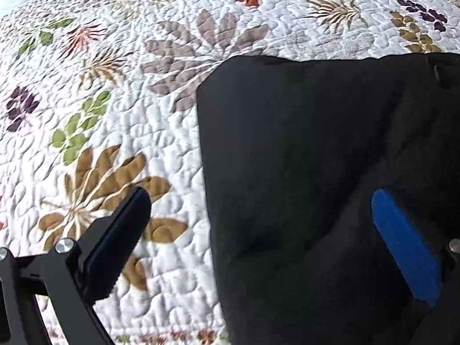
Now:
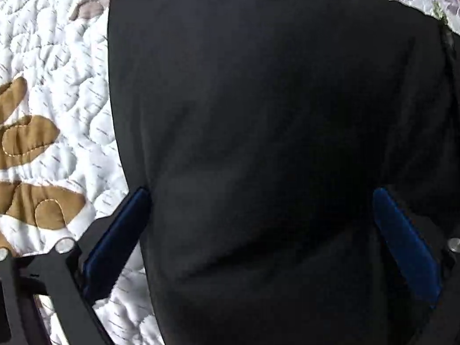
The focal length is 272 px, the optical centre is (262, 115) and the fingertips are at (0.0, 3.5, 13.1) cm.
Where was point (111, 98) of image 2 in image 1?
[202, 163]
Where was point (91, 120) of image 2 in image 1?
[192, 177]
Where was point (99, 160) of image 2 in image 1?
[197, 201]
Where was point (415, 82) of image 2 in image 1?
[402, 125]
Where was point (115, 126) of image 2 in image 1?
[207, 179]
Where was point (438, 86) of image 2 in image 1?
[427, 121]
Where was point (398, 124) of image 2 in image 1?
[389, 156]
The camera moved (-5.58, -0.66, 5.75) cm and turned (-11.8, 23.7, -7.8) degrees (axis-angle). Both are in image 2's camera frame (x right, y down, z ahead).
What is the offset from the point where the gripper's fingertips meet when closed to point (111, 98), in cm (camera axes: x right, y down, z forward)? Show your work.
In image 1: (202, 163)
Lens distortion: too large to triangulate
Depth by eye ≈ 12.0 cm
Right of the camera ≈ -7.5 cm
Down from the camera ≈ -0.8 cm
Offset = (right, down, depth) − fingertips = (-7.5, -0.8, 12.0) − (0.0, 3.5, 13.1) = (-7.5, -4.3, -1.1) cm
Between the fingers? no
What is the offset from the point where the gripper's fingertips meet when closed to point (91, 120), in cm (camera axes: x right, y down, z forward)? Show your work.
In image 1: (192, 177)
Lens distortion: too large to triangulate
Depth by eye ≈ 12.3 cm
Right of the camera ≈ -9.0 cm
Down from the camera ≈ 0.2 cm
Offset = (right, down, depth) − fingertips = (-9.0, 0.2, 12.3) − (0.0, 3.5, 13.1) = (-9.0, -3.3, -0.8) cm
Between the fingers? no
